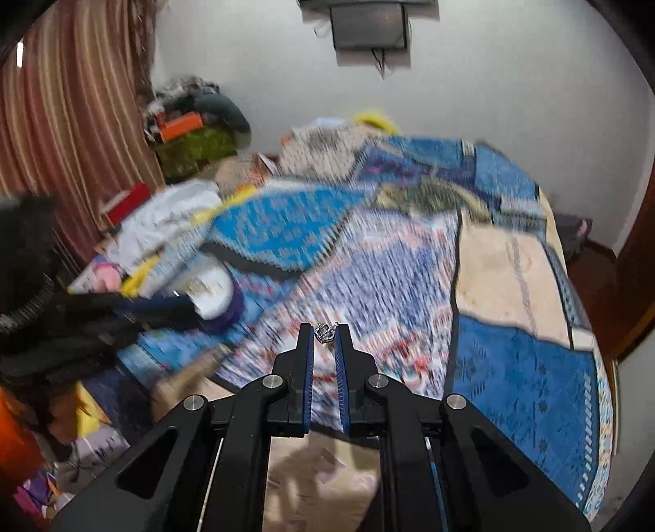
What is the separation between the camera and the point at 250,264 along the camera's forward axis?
34.1cm

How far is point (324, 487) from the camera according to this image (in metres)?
0.105

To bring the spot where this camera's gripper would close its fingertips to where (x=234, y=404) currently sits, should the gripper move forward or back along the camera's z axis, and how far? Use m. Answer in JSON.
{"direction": "back", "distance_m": 0.061}

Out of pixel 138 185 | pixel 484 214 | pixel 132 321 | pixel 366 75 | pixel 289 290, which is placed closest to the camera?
pixel 132 321

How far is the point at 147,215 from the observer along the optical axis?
0.759 meters

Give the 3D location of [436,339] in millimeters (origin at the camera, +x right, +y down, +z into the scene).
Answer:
(97, 57, 189)

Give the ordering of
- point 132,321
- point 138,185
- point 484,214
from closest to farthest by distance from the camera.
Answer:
point 132,321
point 484,214
point 138,185

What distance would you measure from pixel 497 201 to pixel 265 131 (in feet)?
5.186

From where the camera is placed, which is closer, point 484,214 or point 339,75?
point 484,214

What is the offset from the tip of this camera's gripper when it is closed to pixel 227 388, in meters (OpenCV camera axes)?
(-0.070, 0.053, 0.039)

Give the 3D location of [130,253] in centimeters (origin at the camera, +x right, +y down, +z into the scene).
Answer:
(-62.4, -5.9, 66.9)

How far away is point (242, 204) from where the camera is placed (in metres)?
0.423

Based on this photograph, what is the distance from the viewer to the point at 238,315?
260 mm

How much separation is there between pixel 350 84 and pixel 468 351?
151.7 centimetres

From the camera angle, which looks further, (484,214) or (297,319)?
(484,214)

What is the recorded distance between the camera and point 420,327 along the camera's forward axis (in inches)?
7.80

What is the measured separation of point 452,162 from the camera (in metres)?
0.639

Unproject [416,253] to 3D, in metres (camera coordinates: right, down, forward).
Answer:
(0.107, -0.019, 0.264)

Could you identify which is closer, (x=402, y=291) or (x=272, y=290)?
(x=402, y=291)

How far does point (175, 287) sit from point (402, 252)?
0.276m

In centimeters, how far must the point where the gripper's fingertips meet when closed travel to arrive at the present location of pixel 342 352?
3.3

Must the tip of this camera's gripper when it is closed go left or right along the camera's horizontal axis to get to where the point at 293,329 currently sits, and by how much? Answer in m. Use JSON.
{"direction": "left", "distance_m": 0.023}

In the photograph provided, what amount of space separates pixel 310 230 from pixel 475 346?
273mm

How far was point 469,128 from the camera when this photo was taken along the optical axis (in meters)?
1.075

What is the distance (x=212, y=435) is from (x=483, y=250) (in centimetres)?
33.6

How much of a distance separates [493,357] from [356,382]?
0.524 feet

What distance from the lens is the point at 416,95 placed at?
107.8 centimetres
